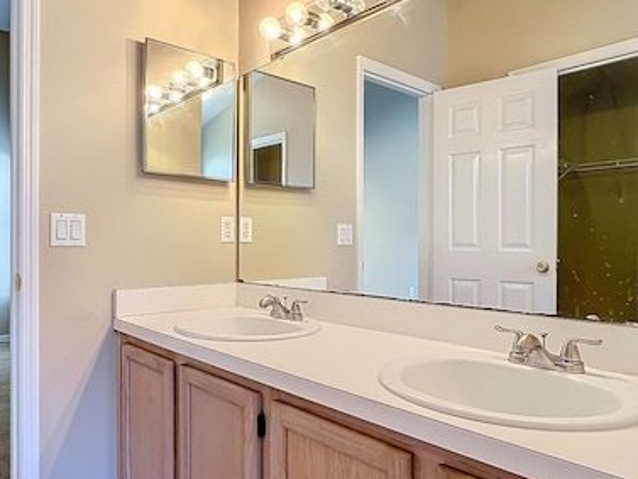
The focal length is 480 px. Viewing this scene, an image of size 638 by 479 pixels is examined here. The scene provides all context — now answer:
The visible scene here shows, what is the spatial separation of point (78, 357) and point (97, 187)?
2.01 ft

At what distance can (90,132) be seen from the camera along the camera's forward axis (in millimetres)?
1676

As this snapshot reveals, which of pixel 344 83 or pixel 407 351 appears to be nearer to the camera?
pixel 407 351

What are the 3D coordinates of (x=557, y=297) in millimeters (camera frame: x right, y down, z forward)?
(579, 142, 1225)

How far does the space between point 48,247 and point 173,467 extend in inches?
32.5

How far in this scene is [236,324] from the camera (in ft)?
5.82

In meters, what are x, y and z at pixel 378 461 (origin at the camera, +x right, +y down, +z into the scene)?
(0.10, 0.40, 0.88)

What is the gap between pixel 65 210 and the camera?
1609 millimetres

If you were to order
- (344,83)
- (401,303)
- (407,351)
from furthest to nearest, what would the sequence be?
(344,83)
(401,303)
(407,351)

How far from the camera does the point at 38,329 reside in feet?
5.08

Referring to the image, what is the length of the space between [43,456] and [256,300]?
94 centimetres

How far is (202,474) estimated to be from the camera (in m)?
1.31

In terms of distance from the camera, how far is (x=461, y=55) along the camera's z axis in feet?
4.66

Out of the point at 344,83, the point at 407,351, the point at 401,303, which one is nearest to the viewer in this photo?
the point at 407,351

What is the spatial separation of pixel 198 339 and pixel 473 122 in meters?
0.99

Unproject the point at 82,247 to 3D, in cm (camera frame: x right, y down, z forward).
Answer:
(-84, 3, 165)

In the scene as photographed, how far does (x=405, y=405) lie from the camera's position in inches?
33.3

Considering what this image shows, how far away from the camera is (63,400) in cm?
162

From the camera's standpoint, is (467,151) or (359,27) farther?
(359,27)

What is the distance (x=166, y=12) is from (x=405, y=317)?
1.50 metres

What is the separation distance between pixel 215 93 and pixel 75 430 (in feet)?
4.72

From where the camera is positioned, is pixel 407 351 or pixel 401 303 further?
pixel 401 303

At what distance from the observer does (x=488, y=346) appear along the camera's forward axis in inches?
51.1
